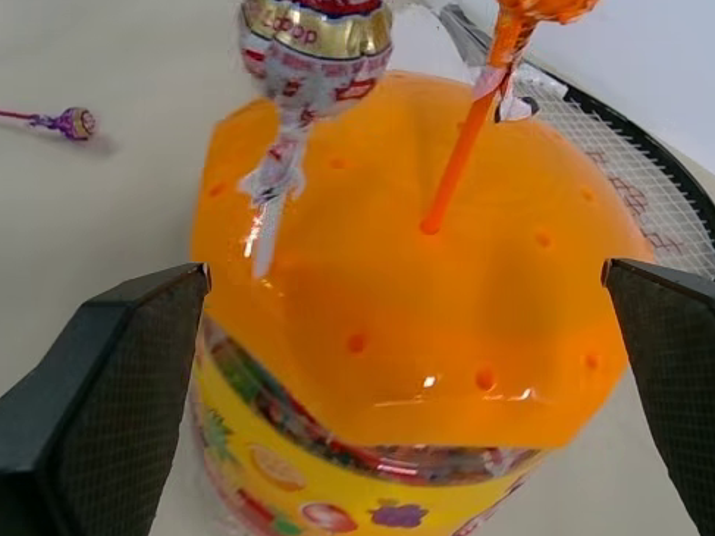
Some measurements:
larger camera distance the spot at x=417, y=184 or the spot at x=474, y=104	The spot at x=417, y=184.
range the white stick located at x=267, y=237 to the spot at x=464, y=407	5.9 cm.
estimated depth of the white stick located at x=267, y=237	13.0 cm.
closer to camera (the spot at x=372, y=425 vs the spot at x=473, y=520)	The spot at x=372, y=425.
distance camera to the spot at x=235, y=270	14.5 cm.
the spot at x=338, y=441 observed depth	15.1 cm.
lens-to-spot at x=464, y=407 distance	13.3 cm.
